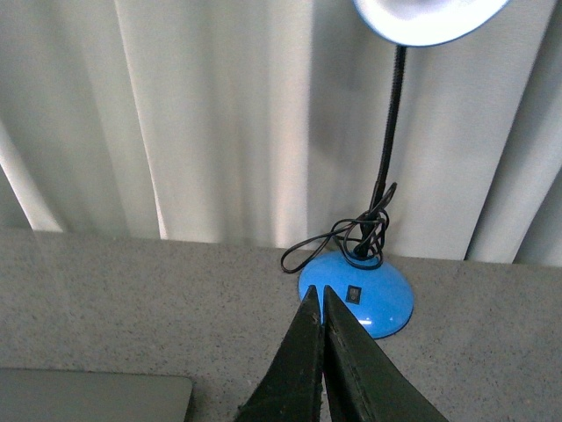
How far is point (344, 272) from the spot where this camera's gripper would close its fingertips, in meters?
0.33

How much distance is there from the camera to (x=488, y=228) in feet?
1.55

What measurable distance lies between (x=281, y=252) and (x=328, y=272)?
0.09 meters

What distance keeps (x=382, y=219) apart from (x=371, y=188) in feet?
0.25

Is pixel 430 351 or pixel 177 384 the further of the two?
pixel 430 351

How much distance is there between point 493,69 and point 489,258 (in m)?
0.27

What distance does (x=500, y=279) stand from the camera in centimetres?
46.8

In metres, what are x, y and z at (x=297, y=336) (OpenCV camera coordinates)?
(0.003, 0.027, 0.077)

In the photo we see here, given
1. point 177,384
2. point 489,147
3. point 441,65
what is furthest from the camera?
point 489,147

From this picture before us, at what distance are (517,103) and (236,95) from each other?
31.4 cm

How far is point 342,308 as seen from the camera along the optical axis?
8.8 cm

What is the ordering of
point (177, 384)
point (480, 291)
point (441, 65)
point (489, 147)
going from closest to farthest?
point (177, 384) → point (441, 65) → point (489, 147) → point (480, 291)

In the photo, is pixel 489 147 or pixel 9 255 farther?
pixel 9 255

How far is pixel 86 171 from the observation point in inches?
19.67

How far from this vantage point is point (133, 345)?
360 mm

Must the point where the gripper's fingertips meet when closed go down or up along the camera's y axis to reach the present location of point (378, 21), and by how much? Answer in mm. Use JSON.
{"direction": "up", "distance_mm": 155}

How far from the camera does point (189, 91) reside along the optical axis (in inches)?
15.42

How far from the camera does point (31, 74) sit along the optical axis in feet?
1.36

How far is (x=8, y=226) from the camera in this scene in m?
0.52

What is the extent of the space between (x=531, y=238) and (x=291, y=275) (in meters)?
0.35

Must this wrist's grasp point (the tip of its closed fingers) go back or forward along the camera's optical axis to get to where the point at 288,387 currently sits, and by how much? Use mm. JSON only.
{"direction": "back", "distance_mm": 37}

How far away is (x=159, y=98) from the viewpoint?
1.275 ft

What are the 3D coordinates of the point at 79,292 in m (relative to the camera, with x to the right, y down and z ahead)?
(-0.243, 0.093, 0.418)

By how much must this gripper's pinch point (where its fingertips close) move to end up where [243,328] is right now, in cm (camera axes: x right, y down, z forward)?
(-4.9, 10.2, 28.3)

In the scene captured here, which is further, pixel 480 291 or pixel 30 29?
pixel 480 291

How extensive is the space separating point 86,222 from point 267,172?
0.30 m

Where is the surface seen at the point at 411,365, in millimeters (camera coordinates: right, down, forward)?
(132, 153, 354)
